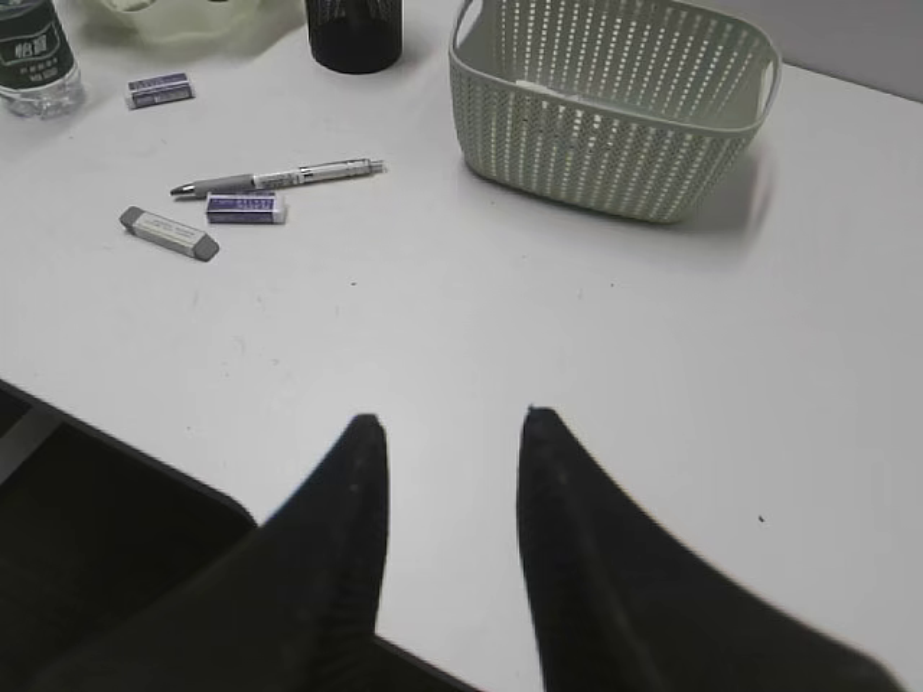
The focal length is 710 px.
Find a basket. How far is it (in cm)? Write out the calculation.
Pixel: (620, 114)
Opposite edges: (451, 72), (757, 128)
Apparent span = √((757 - 451)² + (128 - 72)²) = 311 px
Real span ≈ 18.8 cm
Depth = focal length · real span / apparent span = 710 · 18.8 / 311 = 42.9 cm
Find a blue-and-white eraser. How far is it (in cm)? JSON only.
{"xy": [170, 87], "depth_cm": 54.2}
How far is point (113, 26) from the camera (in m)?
0.602
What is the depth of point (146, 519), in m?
1.119
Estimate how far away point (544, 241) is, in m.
0.476
